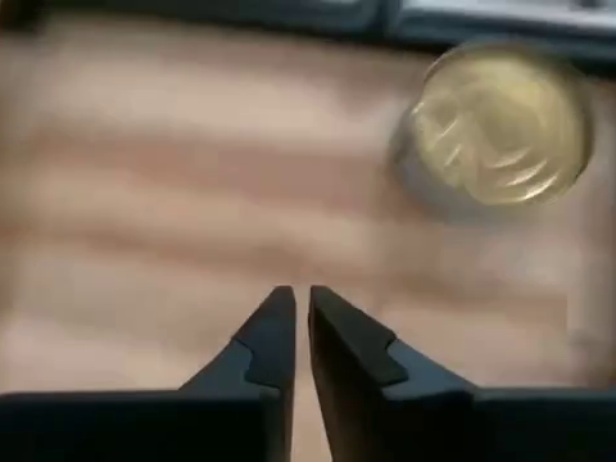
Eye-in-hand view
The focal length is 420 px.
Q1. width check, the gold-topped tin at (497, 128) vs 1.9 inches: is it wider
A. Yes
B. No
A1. A

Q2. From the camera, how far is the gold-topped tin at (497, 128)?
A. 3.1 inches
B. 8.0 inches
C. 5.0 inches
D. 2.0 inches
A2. B

